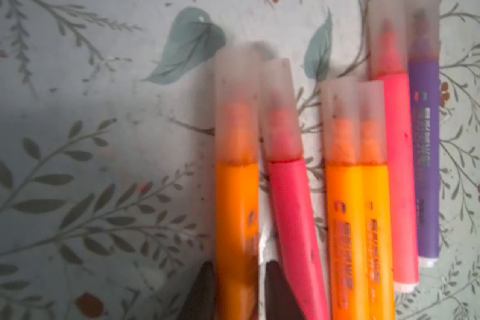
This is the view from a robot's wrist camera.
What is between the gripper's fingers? an orange marker
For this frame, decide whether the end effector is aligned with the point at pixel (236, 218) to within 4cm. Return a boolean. True
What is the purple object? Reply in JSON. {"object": "marker pen with a translucent cap"}
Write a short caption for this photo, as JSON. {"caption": "Colourful capped markers on a leaf-patterned surface"}
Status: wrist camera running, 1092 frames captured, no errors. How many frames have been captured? The camera has captured 1092 frames.
